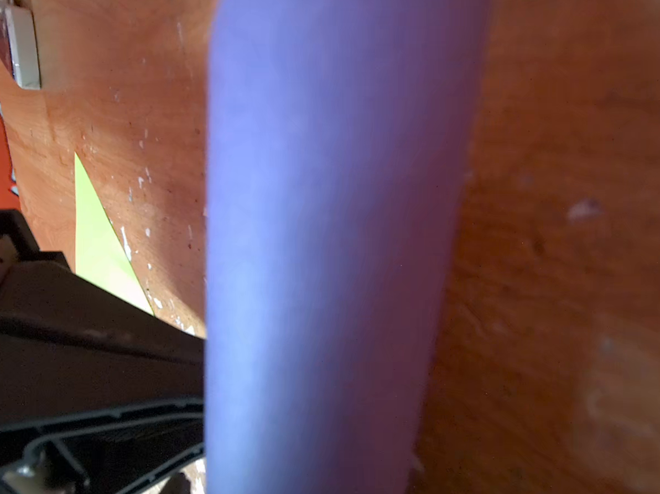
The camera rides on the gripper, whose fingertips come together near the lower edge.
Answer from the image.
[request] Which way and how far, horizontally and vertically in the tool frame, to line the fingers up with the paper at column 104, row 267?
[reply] left by 4.8 in, down by 0.9 in
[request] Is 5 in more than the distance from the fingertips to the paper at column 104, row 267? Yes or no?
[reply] no
